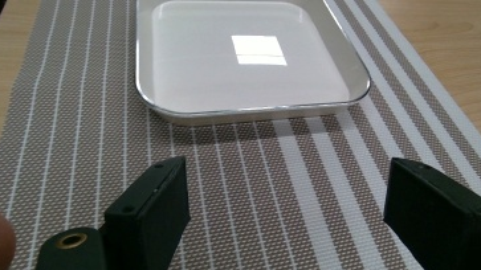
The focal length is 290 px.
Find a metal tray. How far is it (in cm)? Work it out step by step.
Position in the image: (244, 61)
Endpoints: (137, 62), (361, 62)
Apparent span = 361 − 137 = 224 px
Actual span ≈ 15.3 cm
Depth = focal length × actual span / apparent span = 290 × 15.3 / 224 = 19.8 cm
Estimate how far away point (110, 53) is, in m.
0.198
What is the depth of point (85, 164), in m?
0.151
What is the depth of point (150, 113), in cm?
17.5
